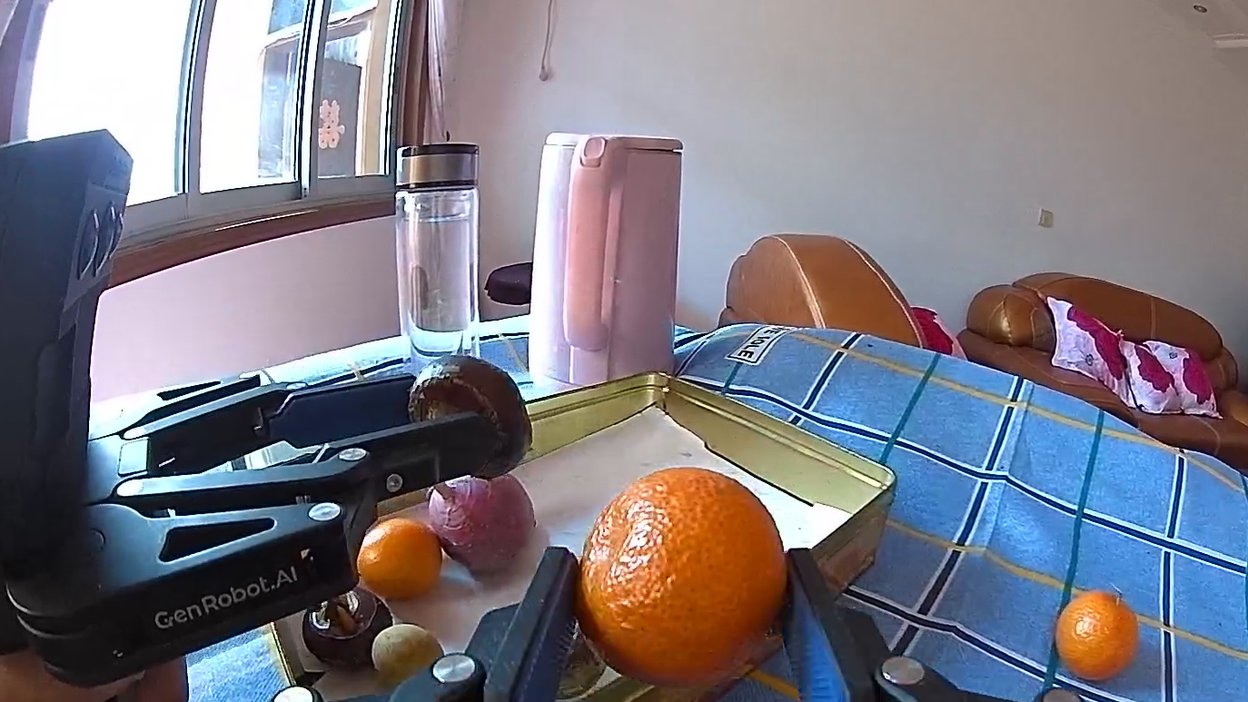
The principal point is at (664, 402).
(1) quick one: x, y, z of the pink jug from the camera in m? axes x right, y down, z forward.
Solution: (-0.050, -0.101, 0.394)
